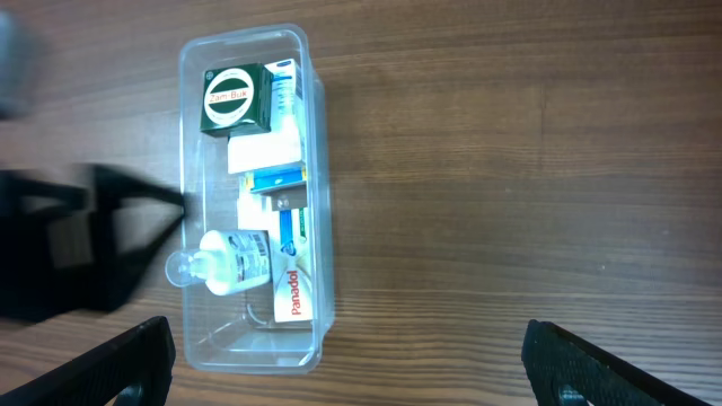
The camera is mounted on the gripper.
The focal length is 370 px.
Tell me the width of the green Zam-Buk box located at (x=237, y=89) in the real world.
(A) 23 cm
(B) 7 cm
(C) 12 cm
(B)
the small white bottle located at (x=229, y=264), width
6 cm
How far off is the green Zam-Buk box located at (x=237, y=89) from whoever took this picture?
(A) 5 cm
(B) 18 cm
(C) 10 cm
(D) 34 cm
(D)
